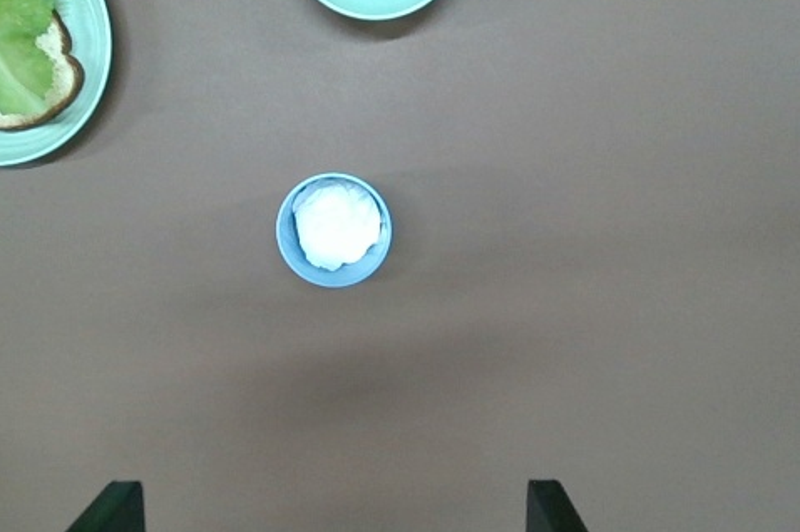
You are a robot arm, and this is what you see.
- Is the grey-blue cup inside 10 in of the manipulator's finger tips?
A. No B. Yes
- A
